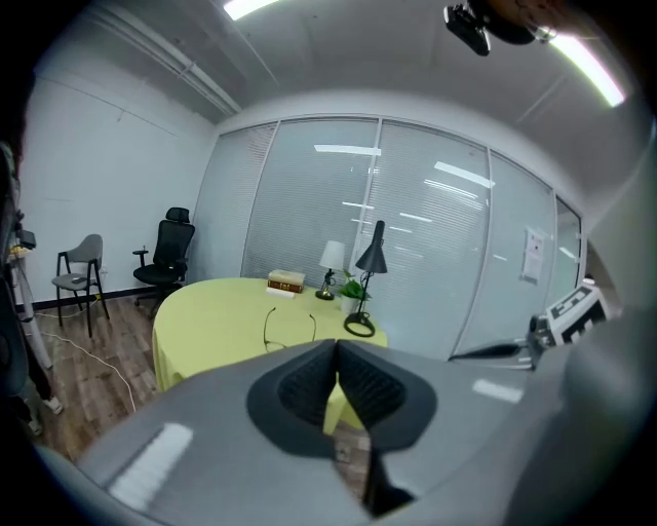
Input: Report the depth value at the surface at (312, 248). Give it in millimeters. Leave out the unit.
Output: 1308
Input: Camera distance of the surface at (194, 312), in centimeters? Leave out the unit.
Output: 43.4
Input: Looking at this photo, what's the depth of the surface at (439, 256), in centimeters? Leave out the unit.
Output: 107.6
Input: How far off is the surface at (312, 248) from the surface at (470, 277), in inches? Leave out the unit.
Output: 53.5
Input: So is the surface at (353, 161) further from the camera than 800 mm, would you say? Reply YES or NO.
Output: YES
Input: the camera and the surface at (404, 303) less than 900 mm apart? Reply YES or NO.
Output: NO
